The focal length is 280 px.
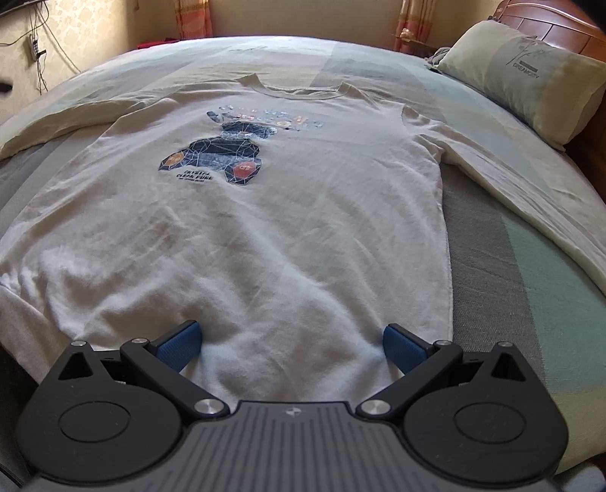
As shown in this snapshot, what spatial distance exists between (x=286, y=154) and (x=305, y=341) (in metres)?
0.184

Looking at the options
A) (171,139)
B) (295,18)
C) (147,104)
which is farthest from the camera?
(295,18)

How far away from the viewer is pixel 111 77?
0.578 m

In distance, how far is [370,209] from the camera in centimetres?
21.1

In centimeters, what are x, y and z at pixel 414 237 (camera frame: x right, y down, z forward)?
(8.8, -1.7, 19.4)

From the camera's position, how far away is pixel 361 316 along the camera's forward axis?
15.4 cm

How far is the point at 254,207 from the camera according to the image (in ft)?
0.679

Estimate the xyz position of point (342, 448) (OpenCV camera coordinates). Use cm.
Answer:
(1.0, 3.7, 4.6)

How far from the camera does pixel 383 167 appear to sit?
251mm

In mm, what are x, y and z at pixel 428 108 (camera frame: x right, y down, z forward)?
(240, -271, 410)

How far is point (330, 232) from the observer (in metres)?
0.193

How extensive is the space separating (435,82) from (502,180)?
533 mm

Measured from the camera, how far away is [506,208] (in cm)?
23.6

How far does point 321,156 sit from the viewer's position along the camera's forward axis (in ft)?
0.849

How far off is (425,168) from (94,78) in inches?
40.10

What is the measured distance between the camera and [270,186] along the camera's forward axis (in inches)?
8.83

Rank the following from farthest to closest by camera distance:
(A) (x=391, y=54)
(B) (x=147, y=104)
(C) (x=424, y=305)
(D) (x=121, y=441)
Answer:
(A) (x=391, y=54) → (B) (x=147, y=104) → (C) (x=424, y=305) → (D) (x=121, y=441)

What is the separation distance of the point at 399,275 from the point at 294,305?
71 mm

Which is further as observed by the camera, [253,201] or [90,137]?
[90,137]

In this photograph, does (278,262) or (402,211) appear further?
(402,211)

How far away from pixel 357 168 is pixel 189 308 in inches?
7.44

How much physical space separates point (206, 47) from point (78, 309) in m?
1.064

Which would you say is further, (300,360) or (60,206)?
(60,206)
